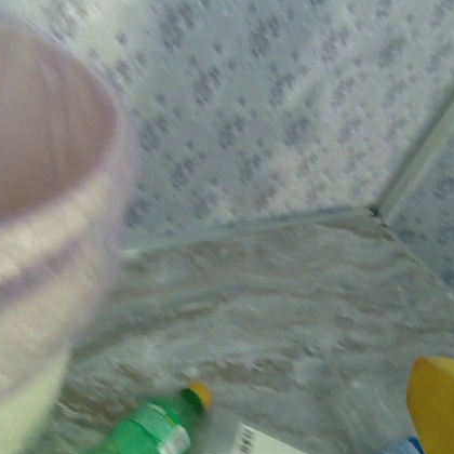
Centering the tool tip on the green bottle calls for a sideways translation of 1.3 inches left.
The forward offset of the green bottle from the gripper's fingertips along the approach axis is 6.6 inches.
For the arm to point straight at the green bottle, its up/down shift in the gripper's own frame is 9.6 inches down.
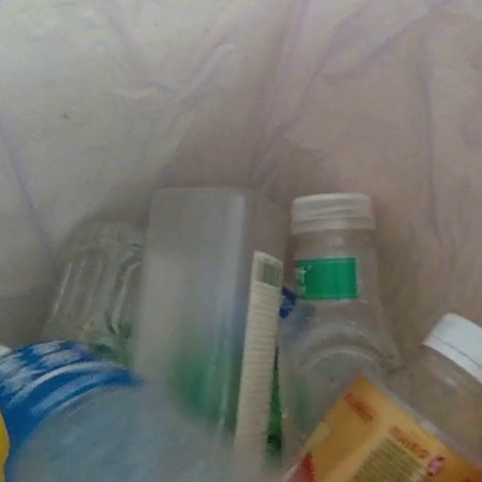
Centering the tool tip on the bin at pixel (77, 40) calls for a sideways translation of 3.2 inches left.
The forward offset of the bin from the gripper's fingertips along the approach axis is 6.2 inches.
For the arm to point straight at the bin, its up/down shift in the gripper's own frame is 1.5 inches up.
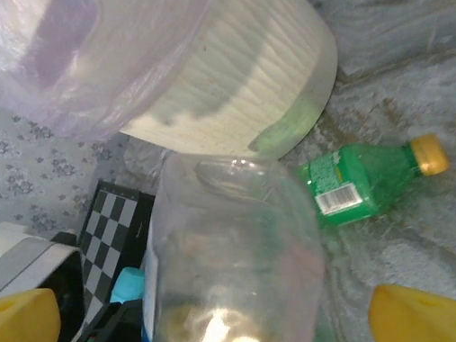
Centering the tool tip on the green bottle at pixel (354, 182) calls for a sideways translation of 4.3 inches right.
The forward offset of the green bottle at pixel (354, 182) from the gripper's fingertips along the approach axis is 6.6 inches.
